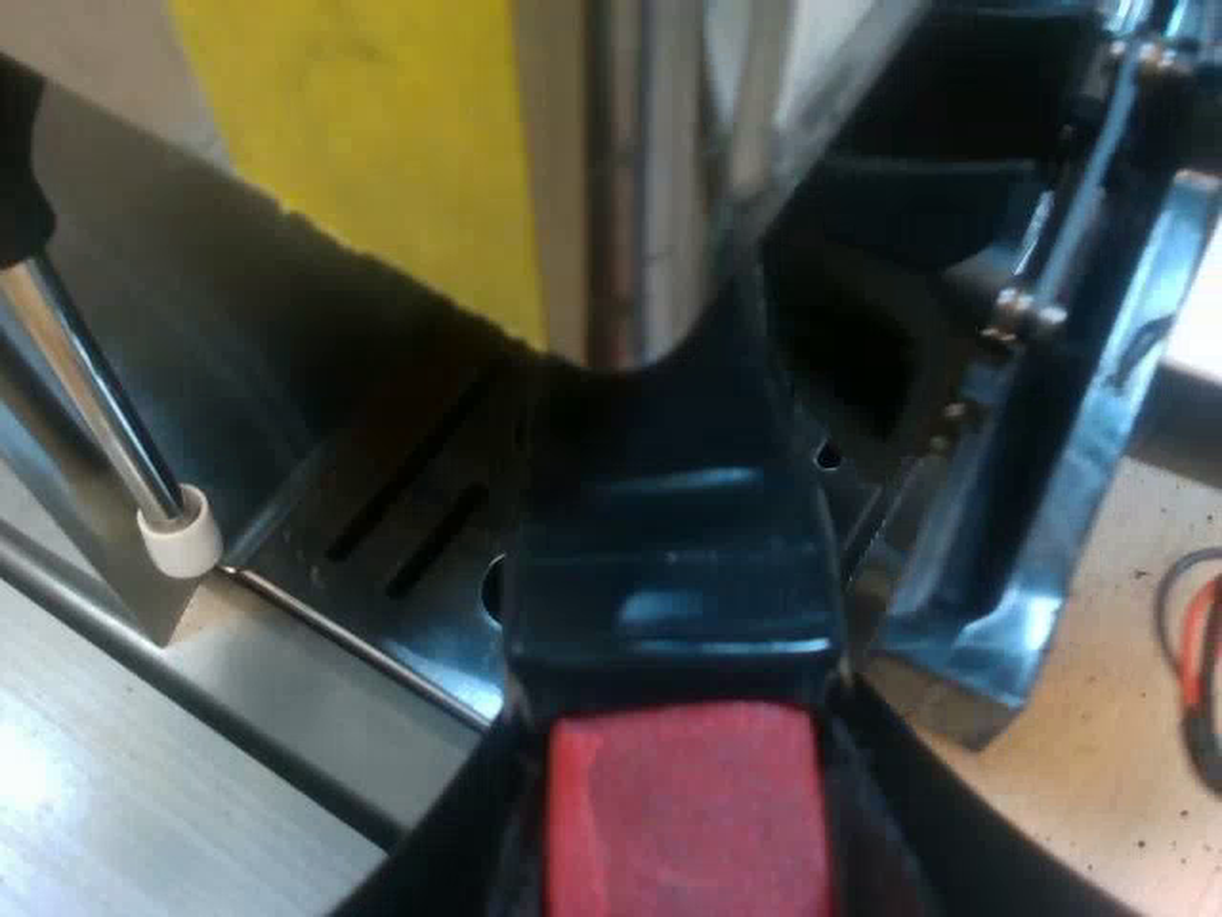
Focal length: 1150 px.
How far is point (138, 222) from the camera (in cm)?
17.2
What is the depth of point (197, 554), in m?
0.217
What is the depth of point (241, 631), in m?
0.244
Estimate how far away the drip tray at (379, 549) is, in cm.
27.0
